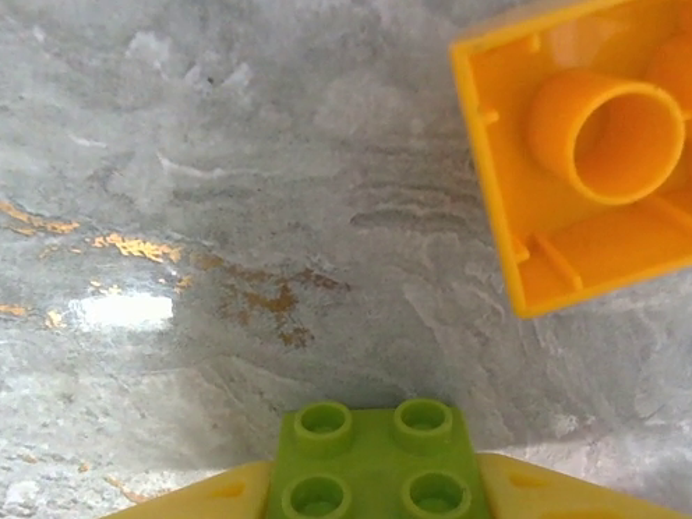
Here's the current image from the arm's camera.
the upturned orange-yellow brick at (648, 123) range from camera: 6 centimetres
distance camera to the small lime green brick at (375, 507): 8 centimetres
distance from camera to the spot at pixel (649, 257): 6 centimetres
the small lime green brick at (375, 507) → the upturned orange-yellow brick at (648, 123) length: 6 centimetres
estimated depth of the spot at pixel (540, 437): 10 centimetres
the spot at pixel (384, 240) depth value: 8 centimetres
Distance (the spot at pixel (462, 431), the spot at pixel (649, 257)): 4 centimetres
